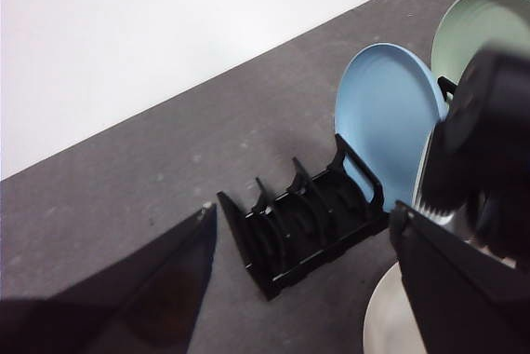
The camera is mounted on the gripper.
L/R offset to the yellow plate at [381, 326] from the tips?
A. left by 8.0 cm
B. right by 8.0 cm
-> B. right by 8.0 cm
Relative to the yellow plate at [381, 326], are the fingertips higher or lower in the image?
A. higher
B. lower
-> A. higher
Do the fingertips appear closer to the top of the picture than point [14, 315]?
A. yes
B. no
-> A. yes
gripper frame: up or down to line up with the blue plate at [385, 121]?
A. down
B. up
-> A. down
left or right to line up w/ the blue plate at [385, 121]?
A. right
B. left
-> A. right
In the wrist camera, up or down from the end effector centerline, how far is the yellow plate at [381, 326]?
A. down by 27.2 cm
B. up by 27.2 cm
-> A. down by 27.2 cm
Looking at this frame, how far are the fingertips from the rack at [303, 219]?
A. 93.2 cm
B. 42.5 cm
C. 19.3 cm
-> B. 42.5 cm
